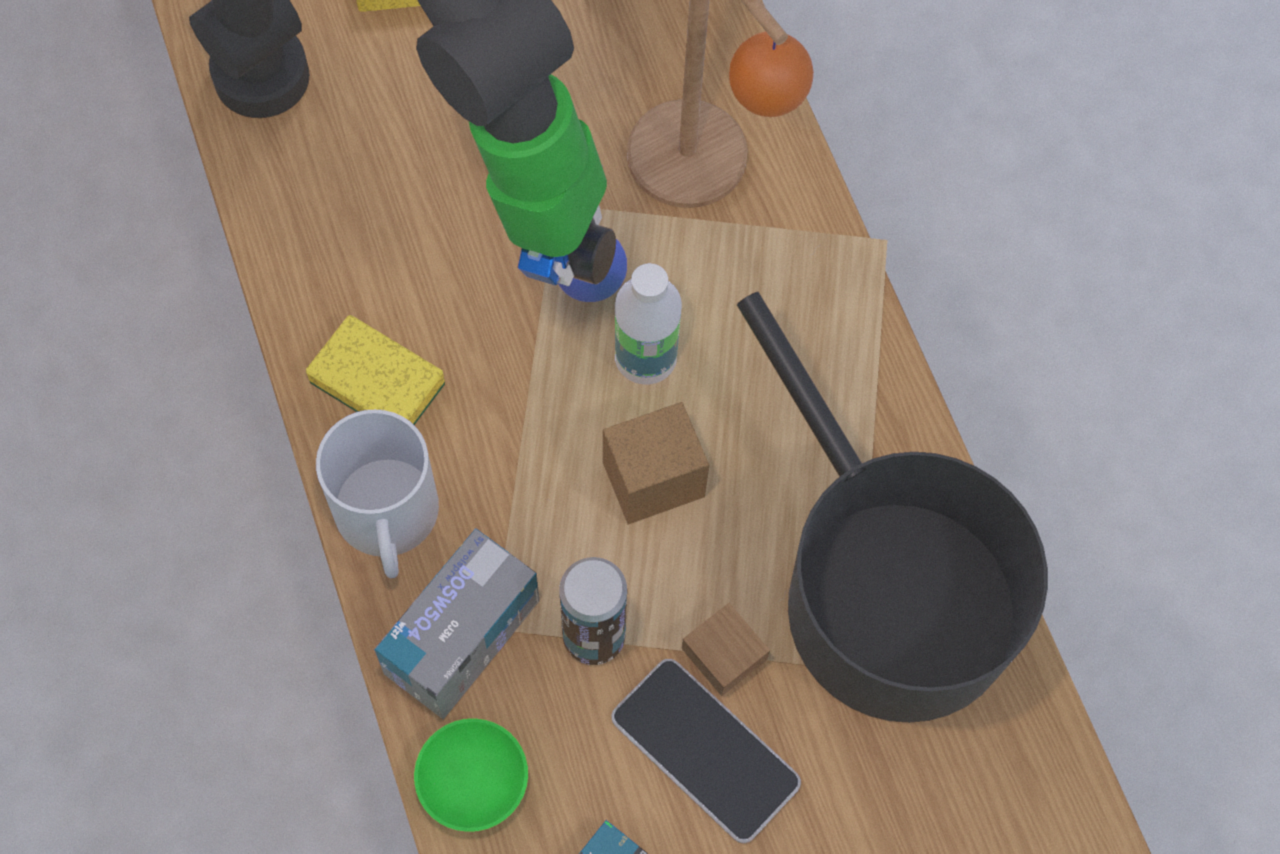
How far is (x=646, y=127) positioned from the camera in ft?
5.836

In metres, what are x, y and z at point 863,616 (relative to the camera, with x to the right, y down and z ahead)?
(0.189, 0.160, 1.608)

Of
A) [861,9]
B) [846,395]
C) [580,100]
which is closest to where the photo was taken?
[846,395]

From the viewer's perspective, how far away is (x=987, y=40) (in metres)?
2.658

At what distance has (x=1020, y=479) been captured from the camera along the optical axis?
2407mm

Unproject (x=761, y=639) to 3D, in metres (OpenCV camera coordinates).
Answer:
(0.103, 0.179, 1.603)

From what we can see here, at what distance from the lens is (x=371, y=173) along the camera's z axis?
1770 millimetres

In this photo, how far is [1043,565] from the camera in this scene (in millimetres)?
1512

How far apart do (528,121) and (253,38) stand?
54.2 centimetres

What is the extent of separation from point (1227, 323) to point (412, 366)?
1.281 metres

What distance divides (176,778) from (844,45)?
1.326 m

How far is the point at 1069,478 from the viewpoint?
7.904ft

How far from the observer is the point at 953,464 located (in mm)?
1551

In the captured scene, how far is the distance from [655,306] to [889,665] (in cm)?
35.9

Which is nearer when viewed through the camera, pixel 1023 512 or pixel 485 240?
pixel 1023 512

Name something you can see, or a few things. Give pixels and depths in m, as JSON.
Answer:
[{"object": "ball", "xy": [771, 75], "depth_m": 1.465}, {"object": "mug", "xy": [376, 479], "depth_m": 1.650}]

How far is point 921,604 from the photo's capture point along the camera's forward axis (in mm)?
1613

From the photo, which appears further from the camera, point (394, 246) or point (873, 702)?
point (394, 246)
